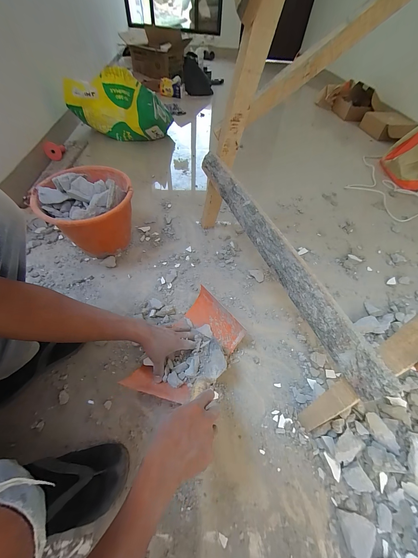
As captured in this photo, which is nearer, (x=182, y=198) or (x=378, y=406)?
(x=378, y=406)

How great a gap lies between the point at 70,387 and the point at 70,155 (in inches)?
47.18

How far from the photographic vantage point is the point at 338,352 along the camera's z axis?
336 mm

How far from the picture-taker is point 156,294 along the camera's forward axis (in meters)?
0.68

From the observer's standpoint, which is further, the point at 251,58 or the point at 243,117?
the point at 243,117

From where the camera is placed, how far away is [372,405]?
1.744 feet

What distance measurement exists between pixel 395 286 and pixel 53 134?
2.11m

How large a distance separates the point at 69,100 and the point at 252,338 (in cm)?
148.4

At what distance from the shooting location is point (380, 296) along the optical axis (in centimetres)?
73.1

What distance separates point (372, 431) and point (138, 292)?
0.68m

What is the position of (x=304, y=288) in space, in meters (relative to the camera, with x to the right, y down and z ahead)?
(0.170, 0.017, 0.385)

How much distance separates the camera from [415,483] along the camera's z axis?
1.303ft

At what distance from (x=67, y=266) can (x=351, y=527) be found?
0.95 meters

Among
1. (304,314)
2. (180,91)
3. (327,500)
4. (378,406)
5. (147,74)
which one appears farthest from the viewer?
(147,74)

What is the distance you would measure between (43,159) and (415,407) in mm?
1693

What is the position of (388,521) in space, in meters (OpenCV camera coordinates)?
(0.334, 0.452, 0.402)

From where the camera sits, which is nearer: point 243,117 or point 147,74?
point 243,117

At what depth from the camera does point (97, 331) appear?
15.70 inches

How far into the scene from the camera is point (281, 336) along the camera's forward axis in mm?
626

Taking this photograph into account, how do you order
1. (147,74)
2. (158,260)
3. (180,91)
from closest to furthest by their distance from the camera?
(158,260) → (180,91) → (147,74)

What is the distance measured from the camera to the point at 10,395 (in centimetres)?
49.8

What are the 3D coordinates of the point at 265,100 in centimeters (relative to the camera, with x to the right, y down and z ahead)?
(14.4, -45.6, 54.9)

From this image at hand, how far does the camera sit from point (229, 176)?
55.9 centimetres
